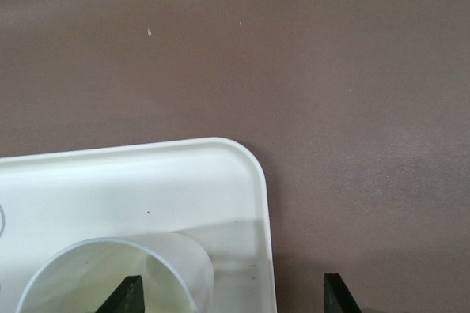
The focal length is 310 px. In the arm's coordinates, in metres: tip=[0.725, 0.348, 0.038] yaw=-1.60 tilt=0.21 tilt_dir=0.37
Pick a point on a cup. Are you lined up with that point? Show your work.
Cup: at (73, 284)
Going straight down, the gripper lands at: (240, 264)
Offset right in the picture ~ -0.081 m
Offset up in the picture ~ 0.001 m
Picture right, in the arm's axes = (cos(yaw), sin(yaw)) = (cos(-1.60), sin(-1.60)) = (-0.029, -1.000)
Picture up, in the arm's axes = (-sin(yaw), cos(yaw)) = (1.000, -0.029)
Move = offset right * picture right + offset up * picture up = -0.081 * (-0.029, -1.000) + 0.001 * (1.000, -0.029) = (0.003, 0.081) m
New position = tip + move = (0.725, 0.348) + (0.003, 0.081) = (0.728, 0.429) m
Distance to move = sqrt(0.003**2 + 0.081**2) = 0.081 m
Lined up (within 0.02 m)? 0.081 >= 0.02, so no
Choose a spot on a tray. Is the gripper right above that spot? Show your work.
Tray: at (199, 188)
Going straight down, the gripper lands at: (240, 264)
Offset right in the picture ~ -0.026 m
Offset up in the picture ~ 0.049 m
Picture right, in the arm's axes = (cos(yaw), sin(yaw)) = (cos(-1.60), sin(-1.60)) = (-0.029, -1.000)
Picture up, in the arm's axes = (-sin(yaw), cos(yaw)) = (1.000, -0.029)
Move = offset right * picture right + offset up * picture up = -0.026 * (-0.029, -1.000) + 0.049 * (1.000, -0.029) = (0.050, 0.025) m
New position = tip + move = (0.725, 0.348) + (0.050, 0.025) = (0.775, 0.373) m
Distance to move = sqrt(0.050**2 + 0.025**2) = 0.056 m
Lined up (within 0.02 m)? 0.056 >= 0.02, so no
